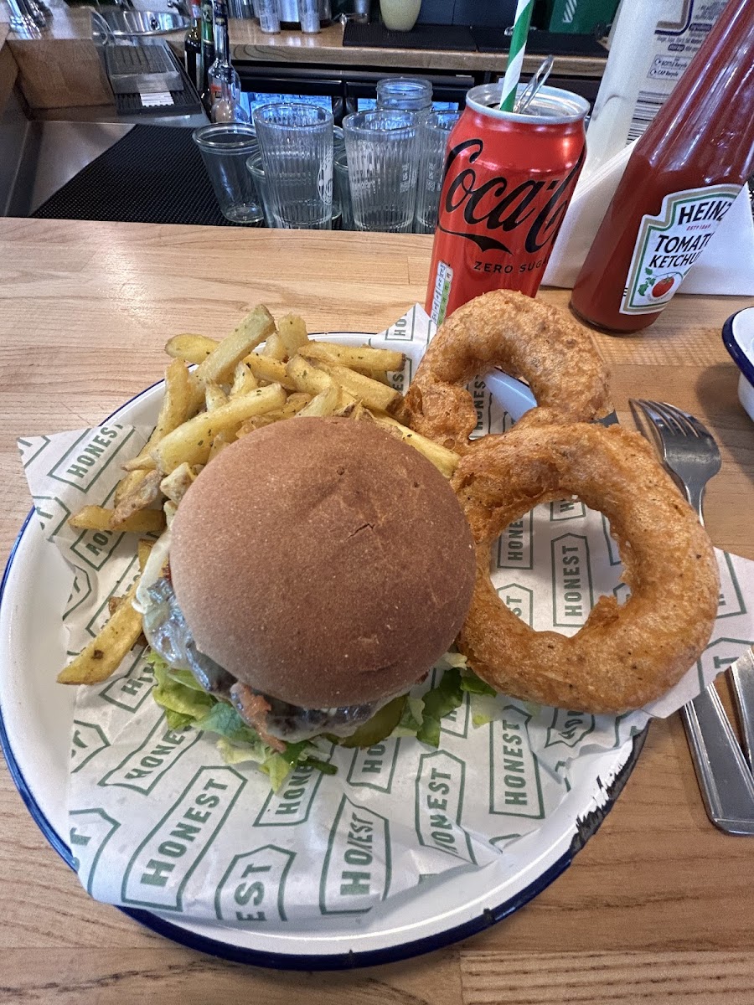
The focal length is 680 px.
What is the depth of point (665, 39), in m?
0.347
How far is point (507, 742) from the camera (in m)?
0.237
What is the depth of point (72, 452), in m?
0.280
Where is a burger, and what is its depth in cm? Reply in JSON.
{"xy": [305, 586], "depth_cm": 18.8}
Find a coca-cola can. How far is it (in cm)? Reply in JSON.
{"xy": [503, 194], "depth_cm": 31.1}
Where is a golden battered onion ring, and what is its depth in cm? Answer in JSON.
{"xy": [647, 554], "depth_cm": 24.3}
